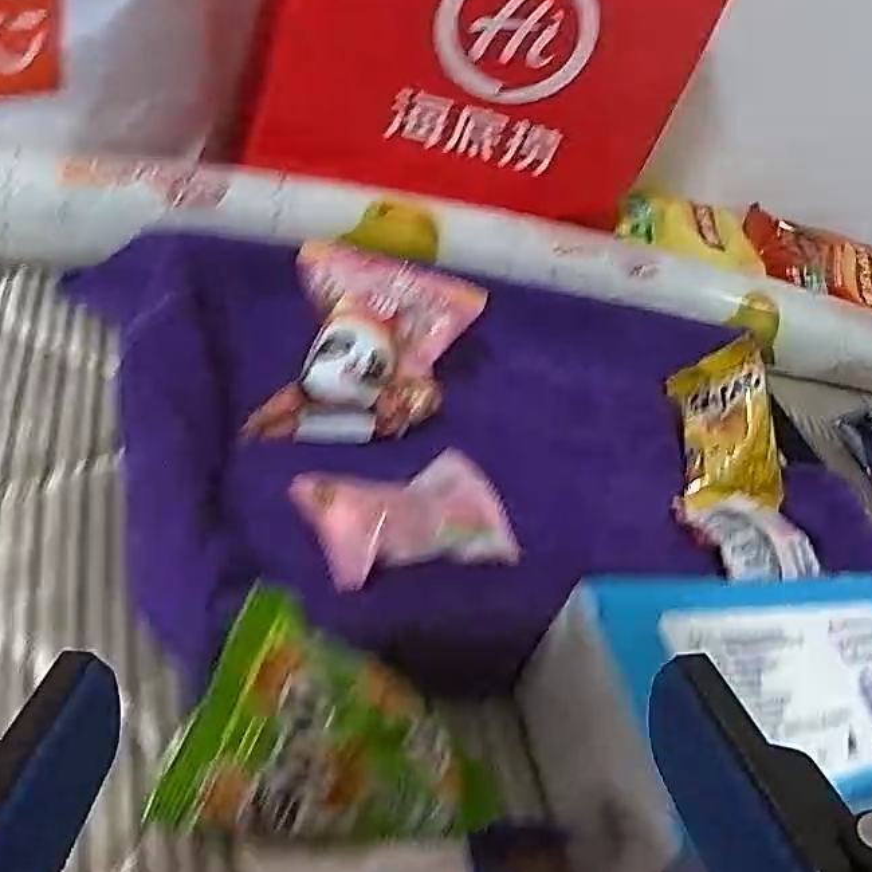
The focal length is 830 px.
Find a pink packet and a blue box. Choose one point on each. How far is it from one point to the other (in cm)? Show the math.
Pink packet: pixel (407, 515), depth ~ 27.8 cm
Blue box: pixel (789, 683), depth ~ 22.9 cm
Offset across the image ~ 13.0 cm
Depth offset = 27.8 - 22.9 = 4.9 cm
Total distance = sqrt(offset across the image**2 + depth offset**2) = sqrt(13.0**2 + 4.9**2) = 13.9 cm
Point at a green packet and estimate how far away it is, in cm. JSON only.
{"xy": [319, 730], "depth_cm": 19.5}
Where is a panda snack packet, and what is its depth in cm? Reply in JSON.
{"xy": [366, 348], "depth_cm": 31.0}
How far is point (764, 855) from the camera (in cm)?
7.3
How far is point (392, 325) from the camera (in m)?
0.324
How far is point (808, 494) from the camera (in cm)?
38.9
